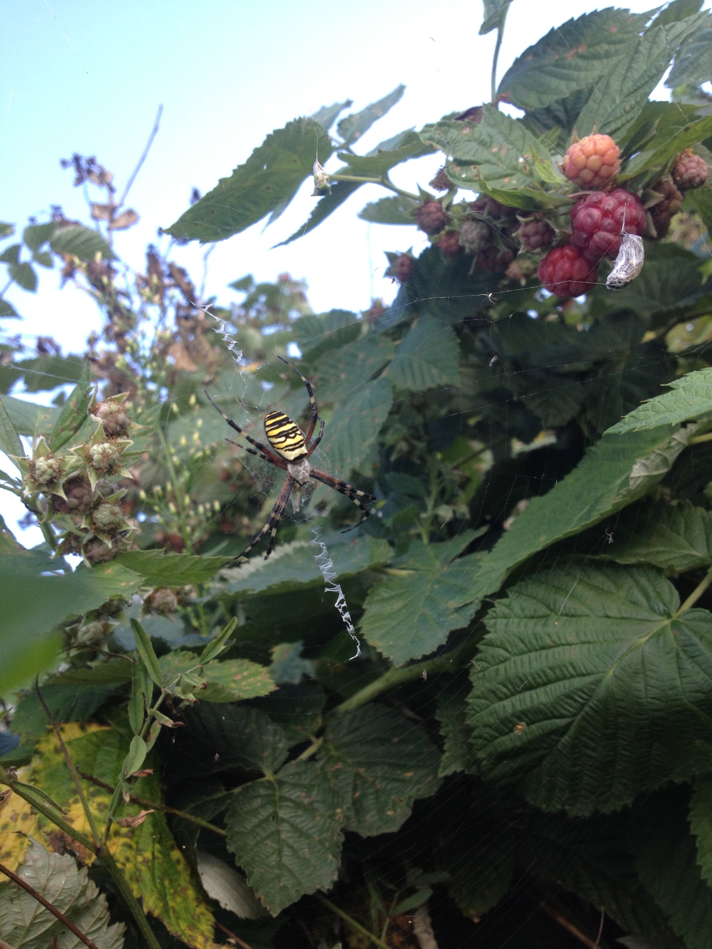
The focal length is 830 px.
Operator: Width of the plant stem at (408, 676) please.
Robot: The plant stem at (408, 676) is roughly 0.4cm across.
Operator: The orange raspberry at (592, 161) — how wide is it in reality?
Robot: The physical width of the orange raspberry at (592, 161) comes out to 1.5cm.
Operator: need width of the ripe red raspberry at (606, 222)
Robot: The real-world width of the ripe red raspberry at (606, 222) is close to 2.0cm.
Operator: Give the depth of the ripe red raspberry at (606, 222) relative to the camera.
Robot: Looking through the camera, the ripe red raspberry at (606, 222) is about 20.2cm away.
